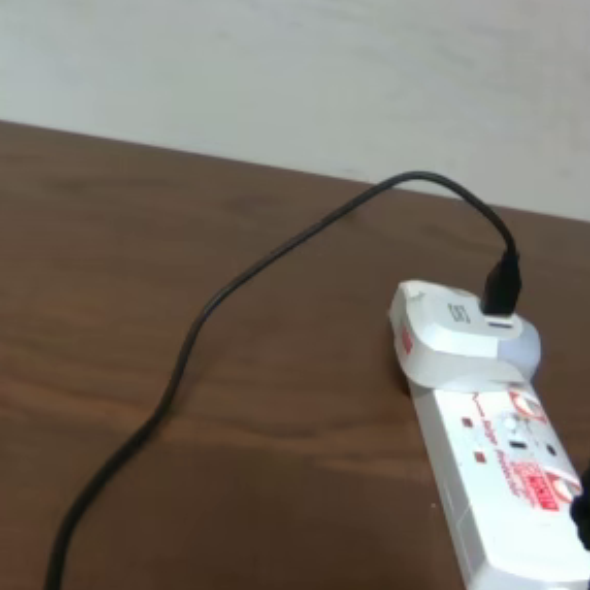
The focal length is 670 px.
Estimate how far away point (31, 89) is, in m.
0.596
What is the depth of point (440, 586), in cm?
27.3
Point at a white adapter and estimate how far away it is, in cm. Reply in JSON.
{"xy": [469, 353], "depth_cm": 33.6}
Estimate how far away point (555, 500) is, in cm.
29.0
